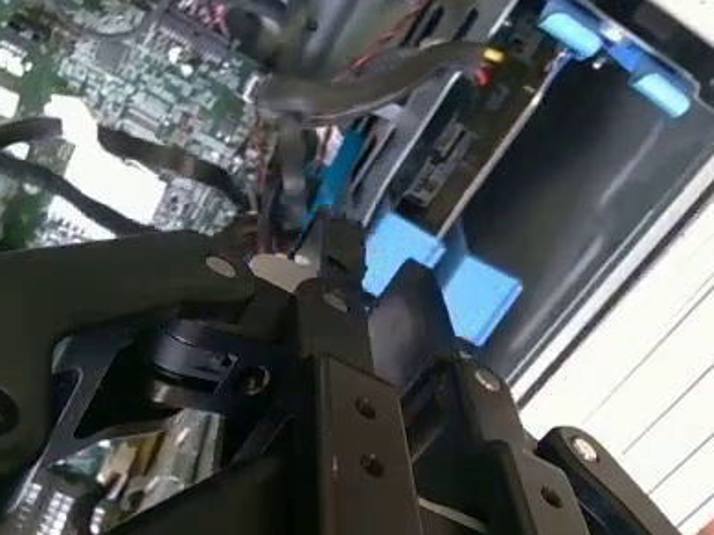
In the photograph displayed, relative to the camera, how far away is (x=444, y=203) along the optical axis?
22.0 centimetres

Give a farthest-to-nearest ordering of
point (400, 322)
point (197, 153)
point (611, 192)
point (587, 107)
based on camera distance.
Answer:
point (197, 153)
point (587, 107)
point (611, 192)
point (400, 322)

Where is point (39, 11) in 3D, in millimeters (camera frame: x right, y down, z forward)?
(-137, -110, 316)

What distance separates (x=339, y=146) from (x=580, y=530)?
20.4 centimetres

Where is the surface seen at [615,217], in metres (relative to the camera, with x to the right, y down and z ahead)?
(0.083, -0.016, 0.236)

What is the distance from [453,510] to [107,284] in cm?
5.3

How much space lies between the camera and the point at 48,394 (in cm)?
7.2

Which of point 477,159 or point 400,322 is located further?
point 477,159

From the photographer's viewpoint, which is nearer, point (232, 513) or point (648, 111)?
point (232, 513)

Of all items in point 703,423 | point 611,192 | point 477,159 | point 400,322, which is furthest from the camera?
point 703,423

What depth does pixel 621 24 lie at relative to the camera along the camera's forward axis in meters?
0.194

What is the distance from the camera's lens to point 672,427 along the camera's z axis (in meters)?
0.458

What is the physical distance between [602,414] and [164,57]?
328 mm

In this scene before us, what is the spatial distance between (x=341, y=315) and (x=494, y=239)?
0.188 meters

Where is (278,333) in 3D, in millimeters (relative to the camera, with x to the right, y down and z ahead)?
(-12, 10, 110)

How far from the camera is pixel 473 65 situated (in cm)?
19.4

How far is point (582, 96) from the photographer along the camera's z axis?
29.0cm

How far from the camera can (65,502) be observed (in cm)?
42.3

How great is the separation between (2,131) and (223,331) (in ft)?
0.522

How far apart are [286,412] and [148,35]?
267 millimetres

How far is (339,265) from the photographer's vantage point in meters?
0.135

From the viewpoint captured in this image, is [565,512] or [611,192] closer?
[565,512]

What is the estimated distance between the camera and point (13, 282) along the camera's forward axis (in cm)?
8.4
